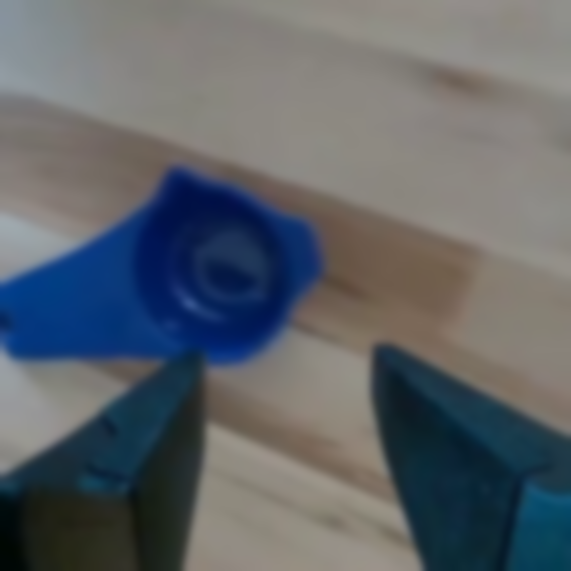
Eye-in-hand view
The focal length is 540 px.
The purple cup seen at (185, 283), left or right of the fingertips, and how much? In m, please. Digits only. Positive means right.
-0.030
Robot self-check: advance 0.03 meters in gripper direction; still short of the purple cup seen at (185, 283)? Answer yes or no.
yes
